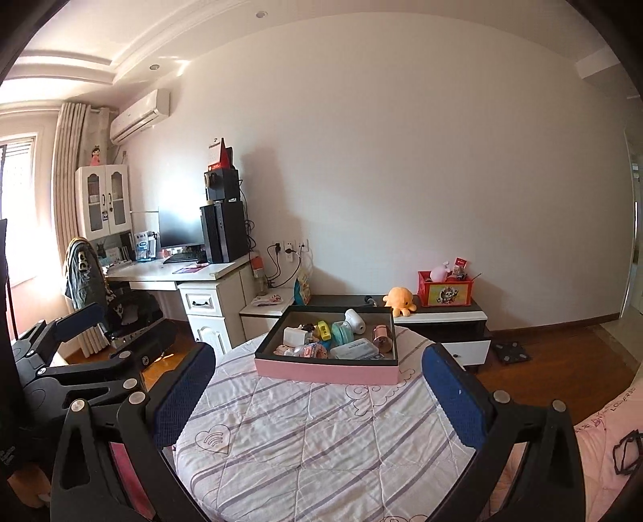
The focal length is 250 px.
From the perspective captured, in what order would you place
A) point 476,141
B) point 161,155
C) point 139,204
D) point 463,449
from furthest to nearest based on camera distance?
1. point 139,204
2. point 161,155
3. point 476,141
4. point 463,449

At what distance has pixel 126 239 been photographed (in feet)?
6.494

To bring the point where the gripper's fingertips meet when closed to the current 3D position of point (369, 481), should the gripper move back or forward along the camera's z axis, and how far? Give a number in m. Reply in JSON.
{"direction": "forward", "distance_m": 0.103}

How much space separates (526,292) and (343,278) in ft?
4.718

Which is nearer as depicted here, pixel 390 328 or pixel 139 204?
pixel 390 328

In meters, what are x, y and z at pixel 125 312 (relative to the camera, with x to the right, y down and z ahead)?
(-1.462, 0.283, 1.467)

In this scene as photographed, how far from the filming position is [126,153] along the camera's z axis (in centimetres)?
177.6

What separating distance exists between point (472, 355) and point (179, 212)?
2208 mm

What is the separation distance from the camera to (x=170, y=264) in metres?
1.624

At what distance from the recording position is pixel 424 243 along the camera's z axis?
4.852 ft

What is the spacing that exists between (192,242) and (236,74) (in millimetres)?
1378

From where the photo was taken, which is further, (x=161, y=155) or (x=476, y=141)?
(x=161, y=155)

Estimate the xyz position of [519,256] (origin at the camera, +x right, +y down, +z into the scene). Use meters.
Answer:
(1.445, -0.132, 1.331)

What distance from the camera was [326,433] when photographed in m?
0.329

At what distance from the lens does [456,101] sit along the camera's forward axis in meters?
1.156

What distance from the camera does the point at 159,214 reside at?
165.6 centimetres

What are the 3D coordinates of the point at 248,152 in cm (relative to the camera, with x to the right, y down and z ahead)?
(-48.6, -86.4, 155.1)

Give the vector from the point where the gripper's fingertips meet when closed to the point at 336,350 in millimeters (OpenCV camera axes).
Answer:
(38, 119, 365)

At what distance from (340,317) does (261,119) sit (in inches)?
60.15

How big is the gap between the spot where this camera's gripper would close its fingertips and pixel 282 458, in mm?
278

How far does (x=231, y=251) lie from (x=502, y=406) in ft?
5.028

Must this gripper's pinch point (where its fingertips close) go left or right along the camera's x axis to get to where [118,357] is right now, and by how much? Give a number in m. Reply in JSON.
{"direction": "left", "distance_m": 0.099}

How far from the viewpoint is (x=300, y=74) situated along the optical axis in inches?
51.70

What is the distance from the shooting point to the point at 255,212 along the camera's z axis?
5.438ft

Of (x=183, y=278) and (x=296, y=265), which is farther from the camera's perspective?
(x=296, y=265)

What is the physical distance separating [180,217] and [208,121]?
2.636 feet

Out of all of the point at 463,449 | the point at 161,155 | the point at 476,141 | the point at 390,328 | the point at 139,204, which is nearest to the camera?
the point at 463,449
